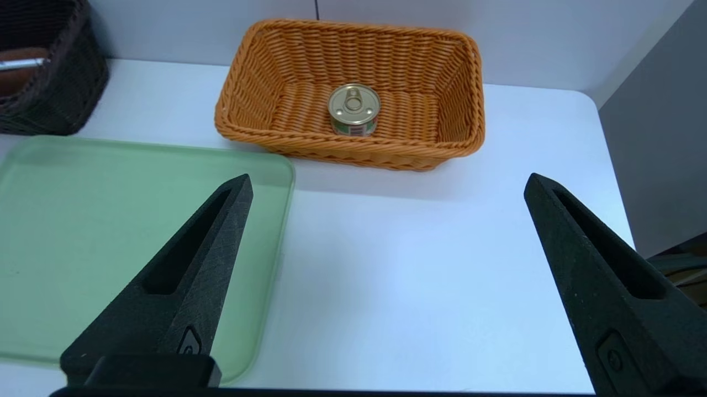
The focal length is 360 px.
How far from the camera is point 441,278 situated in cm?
38.9

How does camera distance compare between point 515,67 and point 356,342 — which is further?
point 515,67

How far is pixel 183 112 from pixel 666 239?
3.385 ft

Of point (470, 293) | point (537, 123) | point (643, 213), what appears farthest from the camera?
point (643, 213)

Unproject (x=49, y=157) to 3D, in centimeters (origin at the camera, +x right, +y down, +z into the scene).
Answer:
(-40.3, -5.7, 46.6)

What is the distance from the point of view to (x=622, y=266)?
0.269 ft

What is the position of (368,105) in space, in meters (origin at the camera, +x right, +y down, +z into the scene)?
(0.014, -0.119, 0.446)

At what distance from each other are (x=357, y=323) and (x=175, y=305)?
31.9 centimetres

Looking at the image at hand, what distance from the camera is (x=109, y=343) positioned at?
0.061 m

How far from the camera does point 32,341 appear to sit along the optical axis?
1.182 feet

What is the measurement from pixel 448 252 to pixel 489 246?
1.88 inches

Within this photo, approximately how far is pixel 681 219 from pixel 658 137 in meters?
0.213

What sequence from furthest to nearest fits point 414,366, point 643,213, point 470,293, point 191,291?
point 643,213, point 470,293, point 414,366, point 191,291

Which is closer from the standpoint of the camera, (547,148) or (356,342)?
(356,342)

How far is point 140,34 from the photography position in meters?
0.515

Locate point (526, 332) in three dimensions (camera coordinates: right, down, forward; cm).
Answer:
(17.3, 13.4, 36.2)

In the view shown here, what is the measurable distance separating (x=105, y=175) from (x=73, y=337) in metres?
0.196

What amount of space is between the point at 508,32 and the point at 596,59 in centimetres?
13.2

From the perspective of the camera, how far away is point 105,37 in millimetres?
528

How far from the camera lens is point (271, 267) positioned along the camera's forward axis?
1.295ft

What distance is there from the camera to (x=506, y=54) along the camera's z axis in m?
0.483

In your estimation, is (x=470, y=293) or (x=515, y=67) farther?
(x=515, y=67)

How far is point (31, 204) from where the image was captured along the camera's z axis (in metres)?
0.433
